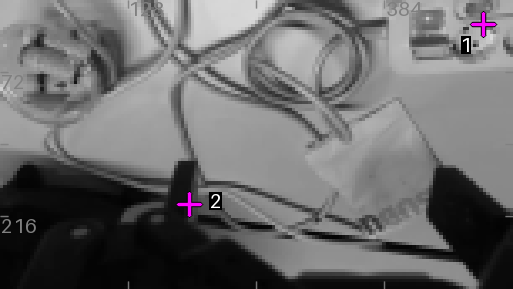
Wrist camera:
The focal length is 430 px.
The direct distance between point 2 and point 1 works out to 0.381 m.
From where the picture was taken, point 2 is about 0.129 m away.
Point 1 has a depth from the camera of 0.407 m.
